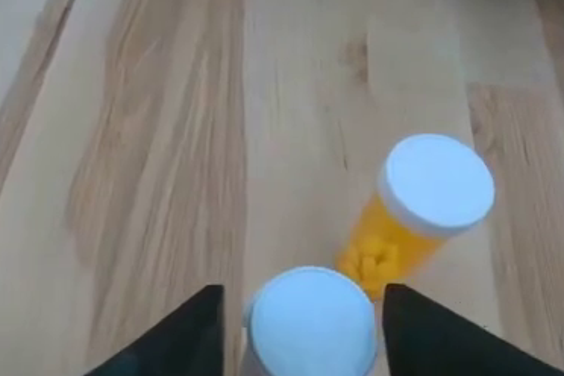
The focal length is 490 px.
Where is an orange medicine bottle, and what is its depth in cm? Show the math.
Pixel: (431, 202)
Edge pixels: (379, 174), (436, 247)
Apparent size = sqrt((436 - 379)^2 + (247 - 174)^2) = 93 px
Physical size ≈ 2.3 cm
Depth = focal length * physical size / apparent size = 490 * 2.3 / 93 = 12.1 cm
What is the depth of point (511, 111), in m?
0.211
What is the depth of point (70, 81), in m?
0.199
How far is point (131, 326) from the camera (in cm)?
15.5
